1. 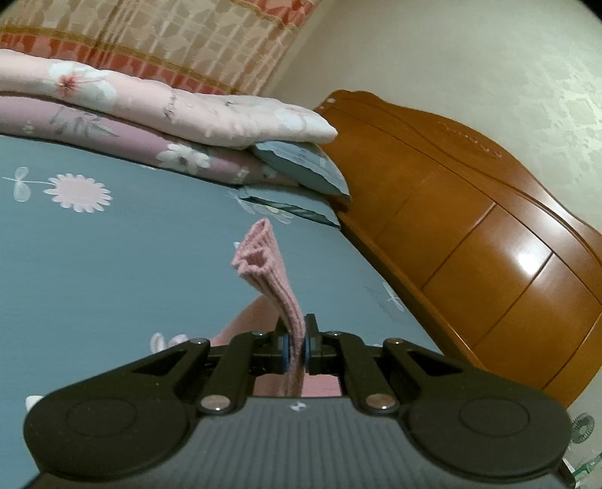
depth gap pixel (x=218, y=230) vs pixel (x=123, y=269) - 244 mm
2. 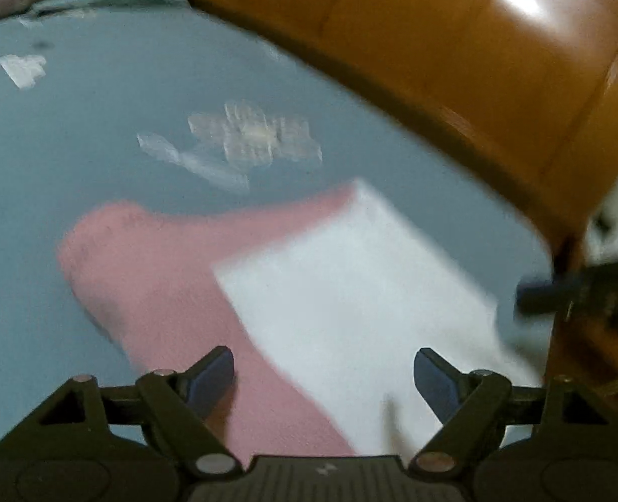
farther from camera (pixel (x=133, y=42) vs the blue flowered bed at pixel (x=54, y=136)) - pixel (x=133, y=42)
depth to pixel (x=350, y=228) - 313 mm
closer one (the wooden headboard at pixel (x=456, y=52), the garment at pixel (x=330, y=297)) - the garment
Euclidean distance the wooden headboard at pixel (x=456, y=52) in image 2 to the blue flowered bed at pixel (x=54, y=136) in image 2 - 636 mm
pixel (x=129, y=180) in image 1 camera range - 549 mm
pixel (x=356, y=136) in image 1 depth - 1274 mm
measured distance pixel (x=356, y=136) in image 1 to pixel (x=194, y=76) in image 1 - 1330 mm
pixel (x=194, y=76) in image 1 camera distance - 1657 mm
